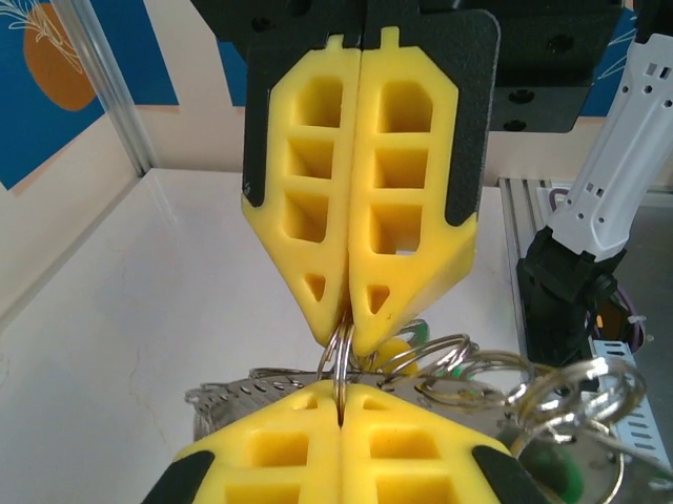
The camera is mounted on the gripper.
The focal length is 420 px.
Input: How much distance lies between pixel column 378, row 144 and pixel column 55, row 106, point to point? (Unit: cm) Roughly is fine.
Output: 79 centimetres
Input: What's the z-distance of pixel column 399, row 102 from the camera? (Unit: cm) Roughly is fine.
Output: 9 centimetres
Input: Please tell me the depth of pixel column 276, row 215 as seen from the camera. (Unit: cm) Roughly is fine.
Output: 10 centimetres
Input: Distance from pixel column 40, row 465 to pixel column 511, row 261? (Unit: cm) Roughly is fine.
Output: 64 centimetres
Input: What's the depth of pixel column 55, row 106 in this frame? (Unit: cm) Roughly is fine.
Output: 68 centimetres
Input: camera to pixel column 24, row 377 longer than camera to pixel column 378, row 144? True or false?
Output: true
